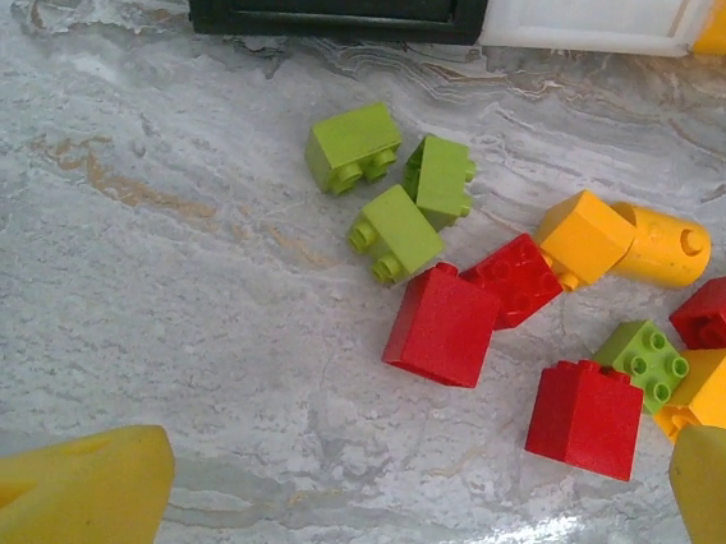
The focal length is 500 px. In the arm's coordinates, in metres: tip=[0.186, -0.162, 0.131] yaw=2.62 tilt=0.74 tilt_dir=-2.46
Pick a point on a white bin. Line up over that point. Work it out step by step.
White bin: at (651, 7)
Where the gripper would land: (331, 418)
Offset right in the picture ≈ 0.140 m
Offset up in the picture ≈ 0.191 m
Picture right, in the arm's axes = (cos(yaw), sin(yaw)) = (cos(2.62), sin(2.62)) = (-0.867, 0.498)
Picture up, in the arm's axes = (-sin(yaw), cos(yaw)) = (-0.498, -0.867)
Move = offset right · picture right + offset up · picture up = 0.140 · (-0.867, 0.498) + 0.191 · (-0.498, -0.867) = (-0.216, -0.096) m
Goal = tip + move = (0.186, -0.162) + (-0.216, -0.096) = (-0.030, -0.258) m
Length of the move = √((-0.216)² + (-0.096)²) = 0.236 m
Lined up before the move (within 0.02 m)? 0.236 ≥ 0.02, so no
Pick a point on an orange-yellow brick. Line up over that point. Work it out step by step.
Orange-yellow brick: at (582, 234)
Where the gripper would land: (331, 418)
Offset right in the picture ≈ 0.104 m
Offset up in the picture ≈ 0.078 m
Picture right, in the arm's axes = (cos(yaw), sin(yaw)) = (cos(2.62), sin(2.62)) = (-0.867, 0.498)
Picture up, in the arm's axes = (-sin(yaw), cos(yaw)) = (-0.498, -0.867)
Move = offset right · picture right + offset up · picture up = 0.104 · (-0.867, 0.498) + 0.078 · (-0.498, -0.867) = (-0.129, -0.016) m
Goal = tip + move = (0.186, -0.162) + (-0.129, -0.016) = (0.057, -0.178) m
Length of the move = √((-0.129)² + (-0.016)²) = 0.130 m
Lined up before the move (within 0.02 m)? 0.130 ≥ 0.02, so no
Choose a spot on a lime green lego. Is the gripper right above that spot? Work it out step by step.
Lime green lego: at (352, 144)
Where the gripper would land: (331, 418)
Offset right in the picture ≈ -0.001 m
Offset up in the picture ≈ 0.103 m
Picture right, in the arm's axes = (cos(yaw), sin(yaw)) = (cos(2.62), sin(2.62)) = (-0.867, 0.498)
Picture up, in the arm's axes = (-sin(yaw), cos(yaw)) = (-0.498, -0.867)
Move = offset right · picture right + offset up · picture up = -0.001 · (-0.867, 0.498) + 0.103 · (-0.498, -0.867) = (-0.050, -0.090) m
Goal = tip + move = (0.186, -0.162) + (-0.050, -0.090) = (0.136, -0.252) m
Length of the move = √((-0.050)² + (-0.090)²) = 0.103 m
Lined up (within 0.02 m)? 0.103 ≥ 0.02, so no
